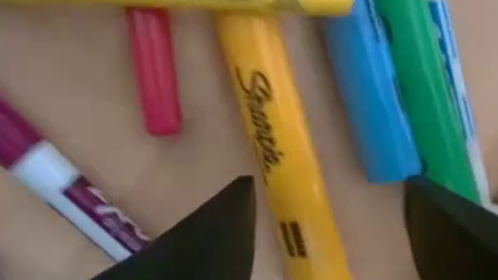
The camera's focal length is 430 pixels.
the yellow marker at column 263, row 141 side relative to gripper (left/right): left
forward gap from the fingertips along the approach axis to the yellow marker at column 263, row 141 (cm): 1.5
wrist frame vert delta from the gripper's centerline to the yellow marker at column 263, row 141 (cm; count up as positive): 1.0
